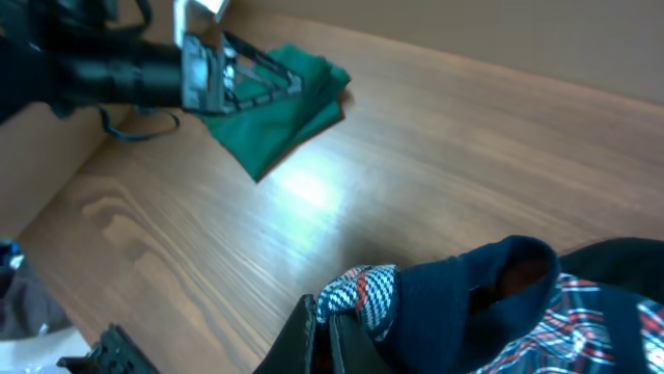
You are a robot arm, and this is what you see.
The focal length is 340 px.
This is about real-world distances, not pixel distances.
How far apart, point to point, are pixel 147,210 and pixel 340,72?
About 47.3 cm.
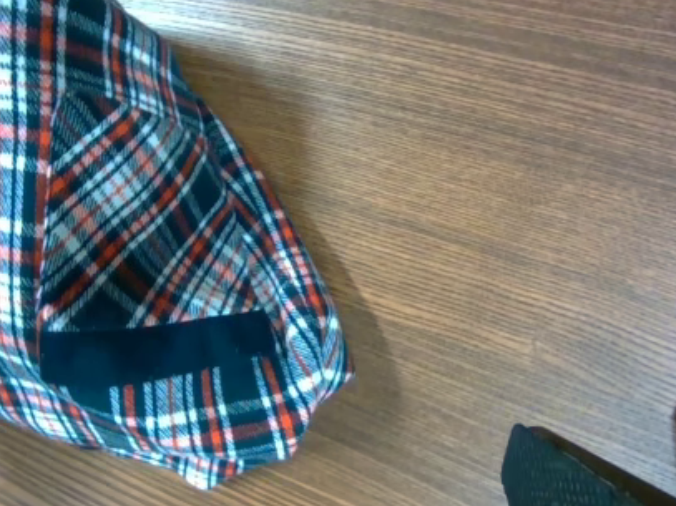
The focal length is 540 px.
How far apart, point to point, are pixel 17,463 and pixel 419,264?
About 33.3 cm.
